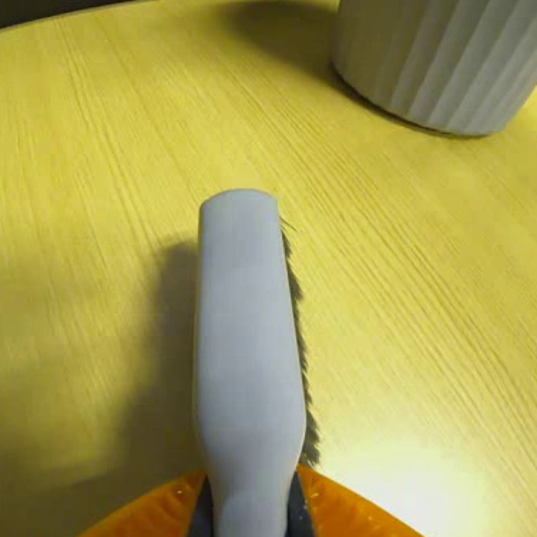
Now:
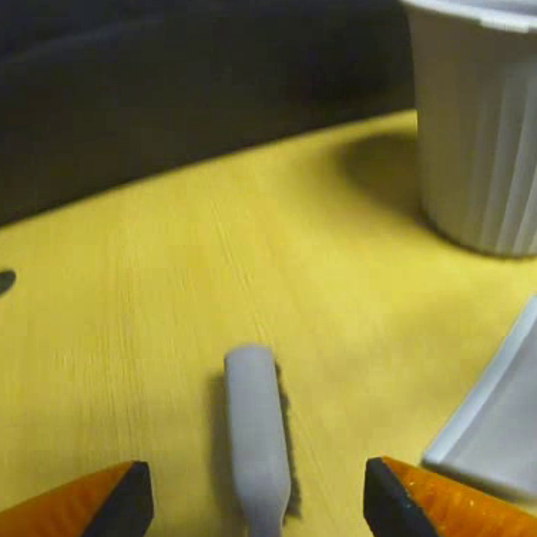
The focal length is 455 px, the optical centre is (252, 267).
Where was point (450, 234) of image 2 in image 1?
[373, 101]
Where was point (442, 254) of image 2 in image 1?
[362, 120]
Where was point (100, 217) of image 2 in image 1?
out of view
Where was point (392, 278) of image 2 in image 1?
[302, 146]
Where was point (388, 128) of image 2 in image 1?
out of view
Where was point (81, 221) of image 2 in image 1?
out of view
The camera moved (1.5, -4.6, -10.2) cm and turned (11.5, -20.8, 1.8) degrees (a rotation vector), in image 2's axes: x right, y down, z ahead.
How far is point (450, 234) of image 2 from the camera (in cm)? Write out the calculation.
Match in image 1: (373, 101)
Lens distortion: too large to triangulate
Depth by eye ~ 38.4 cm
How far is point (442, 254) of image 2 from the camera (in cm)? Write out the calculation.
Match in image 1: (362, 120)
Lens distortion: too large to triangulate
Depth by eye ~ 38.2 cm
